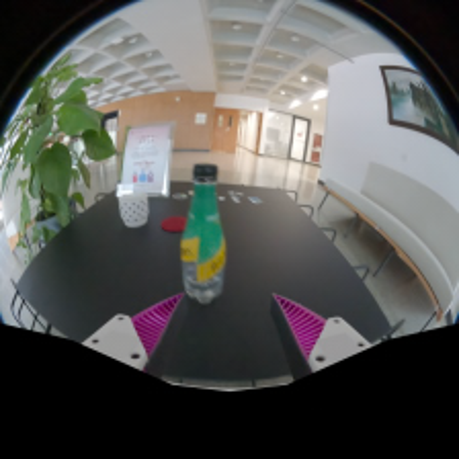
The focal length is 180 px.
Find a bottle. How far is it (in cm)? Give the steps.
Position in the image: (203, 246)
Endpoints: (183, 233), (222, 233)
Apparent size = 222 - 183 = 39 px
Actual size: about 5.0 cm
Distance from the camera = focal length * actual size / apparent size = 180 * 5.0 / 39 = 23.1 cm
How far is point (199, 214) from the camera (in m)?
0.212
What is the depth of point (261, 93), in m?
5.392
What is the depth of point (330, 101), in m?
2.493
